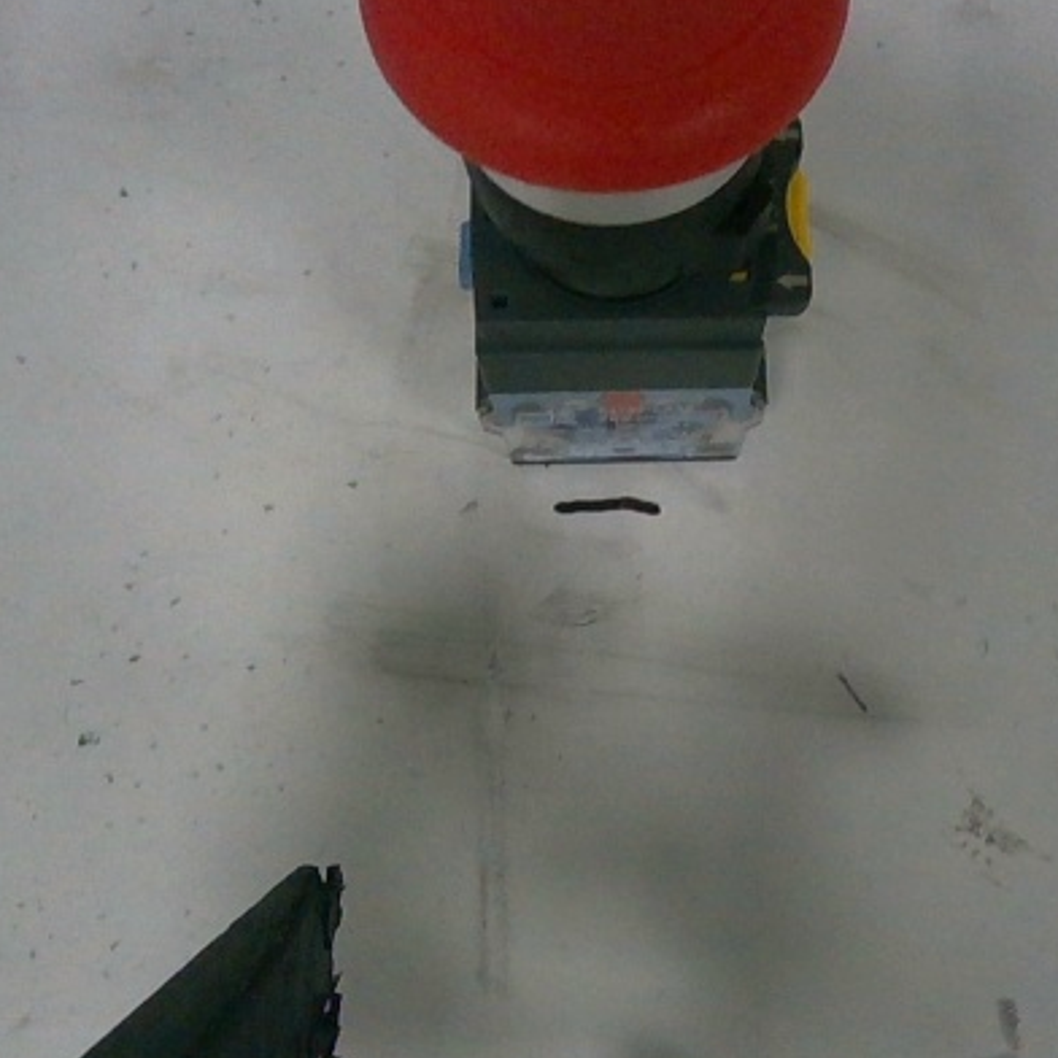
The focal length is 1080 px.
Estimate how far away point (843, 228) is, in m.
0.16
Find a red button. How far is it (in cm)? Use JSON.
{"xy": [570, 76], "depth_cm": 7.7}
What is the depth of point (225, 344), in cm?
15.2
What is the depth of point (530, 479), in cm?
14.9
